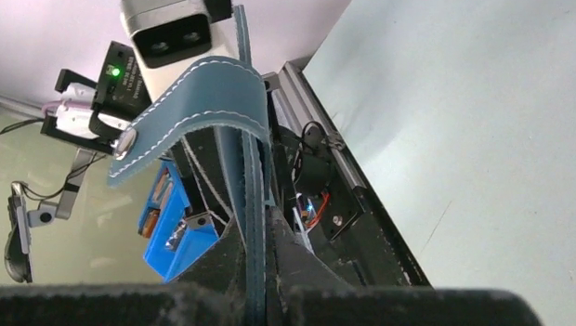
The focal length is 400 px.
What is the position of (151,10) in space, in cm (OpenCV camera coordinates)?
(-6.8, -7.5, 19.3)

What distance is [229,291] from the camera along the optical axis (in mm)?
72

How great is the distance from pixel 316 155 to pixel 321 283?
1.816 feet

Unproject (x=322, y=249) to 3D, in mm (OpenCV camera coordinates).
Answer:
(49, 126, 585)

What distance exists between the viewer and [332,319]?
0.033m

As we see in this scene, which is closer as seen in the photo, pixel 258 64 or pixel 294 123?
pixel 294 123

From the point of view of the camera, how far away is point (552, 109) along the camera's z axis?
1.280 ft

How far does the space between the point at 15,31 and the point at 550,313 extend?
2.696 ft

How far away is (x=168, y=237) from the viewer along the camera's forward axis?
0.855m

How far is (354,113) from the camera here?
617mm

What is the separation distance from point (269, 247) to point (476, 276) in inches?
14.47

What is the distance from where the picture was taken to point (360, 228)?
539mm

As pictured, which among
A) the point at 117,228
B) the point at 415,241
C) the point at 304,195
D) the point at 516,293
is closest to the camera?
the point at 516,293

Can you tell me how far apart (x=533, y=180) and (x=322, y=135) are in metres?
0.322

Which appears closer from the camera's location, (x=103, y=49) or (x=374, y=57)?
(x=374, y=57)

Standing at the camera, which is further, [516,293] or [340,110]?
[340,110]

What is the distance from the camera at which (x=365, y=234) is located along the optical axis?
0.531 m

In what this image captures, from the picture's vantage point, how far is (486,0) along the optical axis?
0.483 metres

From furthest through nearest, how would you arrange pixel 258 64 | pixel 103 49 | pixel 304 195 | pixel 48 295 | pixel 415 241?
pixel 258 64 → pixel 103 49 → pixel 304 195 → pixel 415 241 → pixel 48 295

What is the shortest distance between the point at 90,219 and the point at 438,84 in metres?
1.292

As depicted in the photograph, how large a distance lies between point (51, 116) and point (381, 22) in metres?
0.496

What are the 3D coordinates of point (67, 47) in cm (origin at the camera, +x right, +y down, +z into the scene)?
(-39.5, -20.6, 68.6)

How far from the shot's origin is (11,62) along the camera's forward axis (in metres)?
0.676
